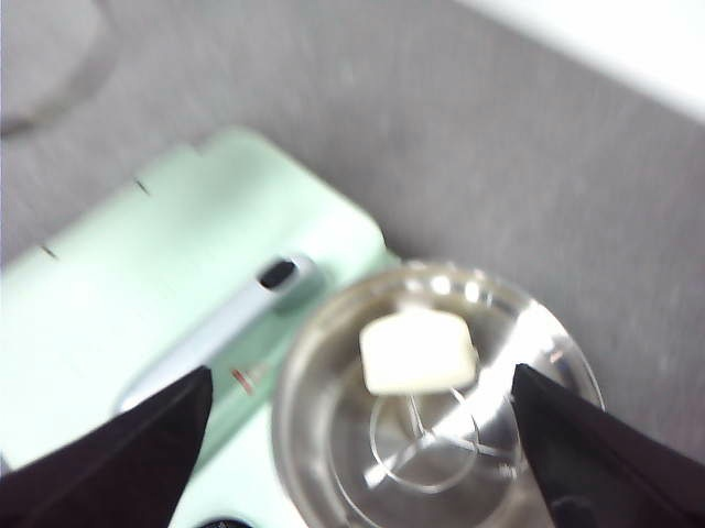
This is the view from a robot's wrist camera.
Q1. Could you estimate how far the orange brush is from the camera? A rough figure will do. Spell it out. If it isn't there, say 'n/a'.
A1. n/a

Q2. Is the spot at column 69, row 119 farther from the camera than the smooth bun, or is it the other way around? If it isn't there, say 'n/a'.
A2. the spot at column 69, row 119

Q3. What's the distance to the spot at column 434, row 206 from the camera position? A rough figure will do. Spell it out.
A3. forty-six centimetres

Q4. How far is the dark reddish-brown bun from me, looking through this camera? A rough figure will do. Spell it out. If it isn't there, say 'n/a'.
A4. n/a

